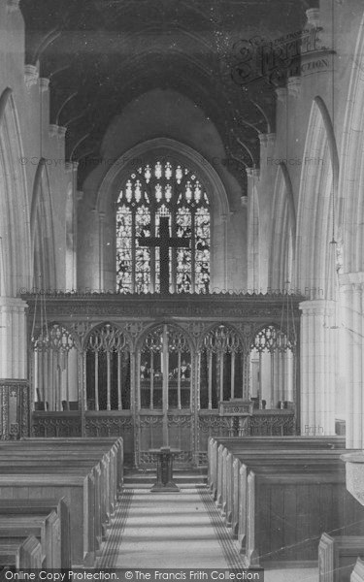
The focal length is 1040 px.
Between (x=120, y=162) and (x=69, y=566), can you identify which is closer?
(x=69, y=566)

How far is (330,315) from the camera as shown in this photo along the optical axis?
17688 millimetres

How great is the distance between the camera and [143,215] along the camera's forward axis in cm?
2833

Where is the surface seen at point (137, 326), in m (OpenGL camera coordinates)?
(-0.75, -0.59, -17.53)

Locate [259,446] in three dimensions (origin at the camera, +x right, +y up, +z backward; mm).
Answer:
(980, -1966, -13180)

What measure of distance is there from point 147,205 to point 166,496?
1512cm

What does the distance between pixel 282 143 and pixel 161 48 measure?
406 centimetres

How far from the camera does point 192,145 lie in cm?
2781

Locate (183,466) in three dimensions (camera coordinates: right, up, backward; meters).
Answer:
(0.03, -2.88, -17.16)

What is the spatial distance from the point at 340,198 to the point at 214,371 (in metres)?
7.02

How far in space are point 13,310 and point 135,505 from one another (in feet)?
18.0

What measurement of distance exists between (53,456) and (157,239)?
8697mm

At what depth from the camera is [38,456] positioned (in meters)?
11.0

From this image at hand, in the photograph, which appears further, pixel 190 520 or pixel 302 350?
pixel 302 350

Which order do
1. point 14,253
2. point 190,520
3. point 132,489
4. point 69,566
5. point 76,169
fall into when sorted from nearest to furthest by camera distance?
point 69,566, point 190,520, point 132,489, point 14,253, point 76,169

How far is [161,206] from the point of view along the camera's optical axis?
28375 mm

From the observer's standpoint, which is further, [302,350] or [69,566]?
[302,350]

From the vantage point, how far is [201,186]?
28.3m

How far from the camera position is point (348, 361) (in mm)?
15086

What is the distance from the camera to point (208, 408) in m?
17.6

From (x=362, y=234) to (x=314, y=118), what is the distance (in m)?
3.48

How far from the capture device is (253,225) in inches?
1057

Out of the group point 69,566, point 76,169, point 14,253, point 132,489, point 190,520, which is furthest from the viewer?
point 76,169
